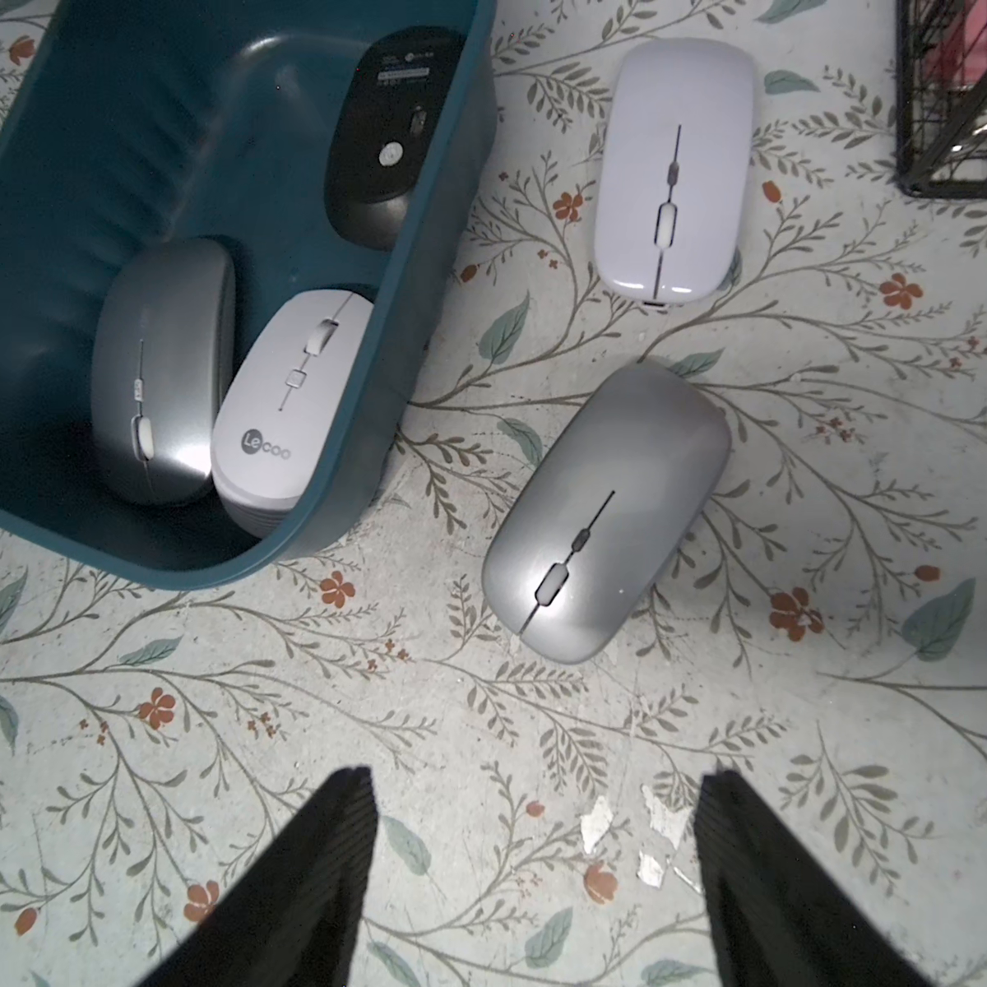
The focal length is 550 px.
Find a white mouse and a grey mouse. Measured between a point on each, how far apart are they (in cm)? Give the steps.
White mouse: pixel (676, 145), depth ~ 21.5 cm
Grey mouse: pixel (622, 484), depth ~ 19.7 cm
Offset in the image plane ~ 12.5 cm
Depth offset = 21.5 - 19.7 = 1.8 cm
Distance = sqrt(offset in the image plane**2 + depth offset**2) = sqrt(12.5**2 + 1.8**2) = 12.6 cm
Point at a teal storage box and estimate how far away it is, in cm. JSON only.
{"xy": [166, 135], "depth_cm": 24.7}
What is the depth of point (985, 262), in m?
0.219
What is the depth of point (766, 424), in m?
0.220
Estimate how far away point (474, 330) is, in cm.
24.0
